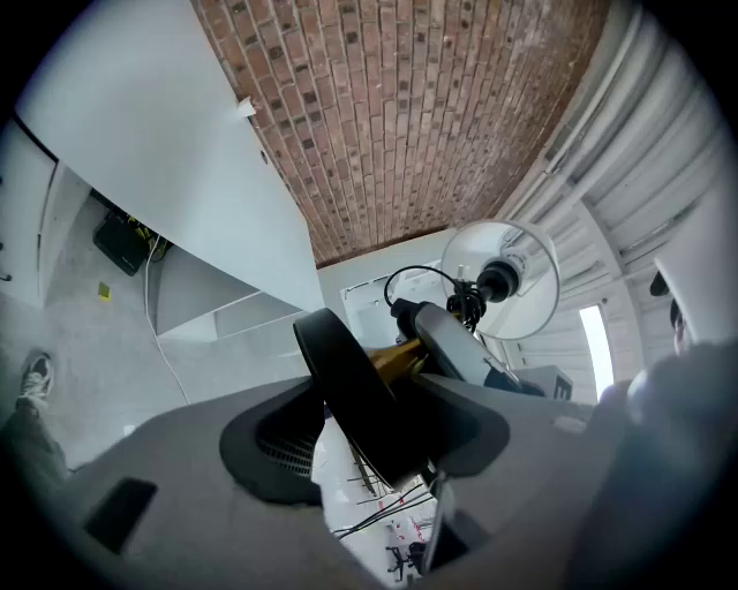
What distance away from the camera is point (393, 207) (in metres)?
1.112

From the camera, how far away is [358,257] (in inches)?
57.34

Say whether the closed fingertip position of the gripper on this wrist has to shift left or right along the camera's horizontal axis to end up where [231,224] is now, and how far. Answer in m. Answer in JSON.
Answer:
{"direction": "left", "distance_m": 0.285}

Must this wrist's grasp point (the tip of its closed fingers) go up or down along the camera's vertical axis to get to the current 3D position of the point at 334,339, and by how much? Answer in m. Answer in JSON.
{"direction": "up", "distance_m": 0.026}

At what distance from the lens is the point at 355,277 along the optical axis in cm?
140.8

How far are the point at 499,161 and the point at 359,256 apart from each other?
130.5cm

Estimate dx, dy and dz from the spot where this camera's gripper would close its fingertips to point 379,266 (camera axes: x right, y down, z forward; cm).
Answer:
(8.3, -27.3, 131.1)

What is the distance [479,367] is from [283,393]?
11.8cm

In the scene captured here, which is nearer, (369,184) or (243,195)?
(243,195)

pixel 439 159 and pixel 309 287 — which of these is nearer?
pixel 309 287

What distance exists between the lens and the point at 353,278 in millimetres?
1405

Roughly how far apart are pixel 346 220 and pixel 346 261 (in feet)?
1.371

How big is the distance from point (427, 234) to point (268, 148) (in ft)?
4.710

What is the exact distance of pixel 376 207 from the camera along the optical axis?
1063mm

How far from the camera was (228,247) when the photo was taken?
0.265 meters

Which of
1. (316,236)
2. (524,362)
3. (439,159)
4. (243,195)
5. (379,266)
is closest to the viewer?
(243,195)

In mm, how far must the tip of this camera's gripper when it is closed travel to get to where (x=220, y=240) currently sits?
335

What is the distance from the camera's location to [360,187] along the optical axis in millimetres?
871

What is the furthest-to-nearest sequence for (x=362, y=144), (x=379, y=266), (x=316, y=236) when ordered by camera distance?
(x=379, y=266)
(x=316, y=236)
(x=362, y=144)

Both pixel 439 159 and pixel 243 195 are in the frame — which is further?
pixel 439 159

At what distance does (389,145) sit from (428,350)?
0.929m

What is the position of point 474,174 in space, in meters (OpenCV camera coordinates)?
(0.732, -0.827, 0.959)

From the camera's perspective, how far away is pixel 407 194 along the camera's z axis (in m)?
1.021

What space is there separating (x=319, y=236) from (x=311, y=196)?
35.1cm

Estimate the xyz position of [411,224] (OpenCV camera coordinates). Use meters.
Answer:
(0.345, -0.568, 1.347)

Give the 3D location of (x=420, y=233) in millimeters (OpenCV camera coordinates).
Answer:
(476, -558, 1530)

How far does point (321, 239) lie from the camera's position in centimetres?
118.4
